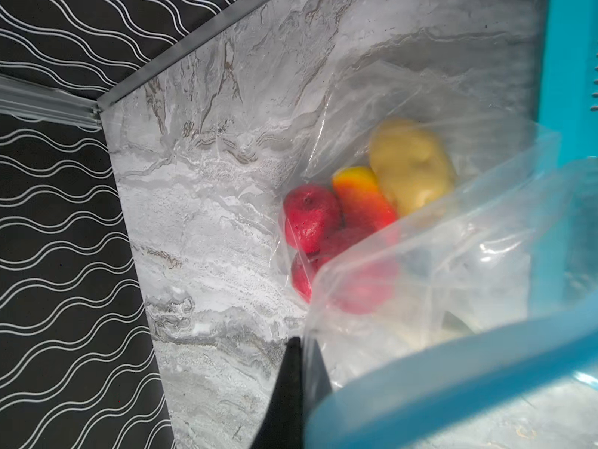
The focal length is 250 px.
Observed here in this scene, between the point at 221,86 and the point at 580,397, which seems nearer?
the point at 580,397

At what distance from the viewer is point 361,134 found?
0.822 feet

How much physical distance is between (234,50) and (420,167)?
0.255m

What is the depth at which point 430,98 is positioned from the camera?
223mm

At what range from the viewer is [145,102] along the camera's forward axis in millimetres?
361

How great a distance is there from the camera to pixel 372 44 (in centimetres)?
23.5

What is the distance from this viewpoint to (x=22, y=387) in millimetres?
334

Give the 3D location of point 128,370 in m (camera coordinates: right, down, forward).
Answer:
(-0.286, 0.228, 0.442)

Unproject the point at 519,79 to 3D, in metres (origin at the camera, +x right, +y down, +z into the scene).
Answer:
(0.183, -0.112, 0.196)

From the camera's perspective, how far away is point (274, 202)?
0.984ft

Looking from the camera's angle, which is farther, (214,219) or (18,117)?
(18,117)

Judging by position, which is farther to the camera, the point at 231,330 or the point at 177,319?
the point at 177,319

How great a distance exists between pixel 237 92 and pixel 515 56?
0.277 meters

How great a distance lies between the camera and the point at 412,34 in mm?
221

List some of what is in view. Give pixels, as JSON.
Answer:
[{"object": "blue zipper", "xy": [458, 361]}]

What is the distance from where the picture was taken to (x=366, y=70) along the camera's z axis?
0.241 metres

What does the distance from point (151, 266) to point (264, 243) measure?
0.207 metres

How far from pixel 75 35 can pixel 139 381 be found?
49.7 cm
